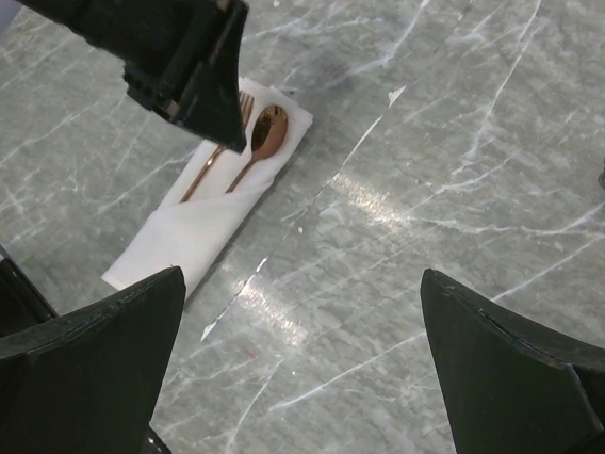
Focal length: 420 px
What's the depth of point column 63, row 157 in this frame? 517 millimeters.
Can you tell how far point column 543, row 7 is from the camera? 381 millimeters.
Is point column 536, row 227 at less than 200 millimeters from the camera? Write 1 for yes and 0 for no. 0
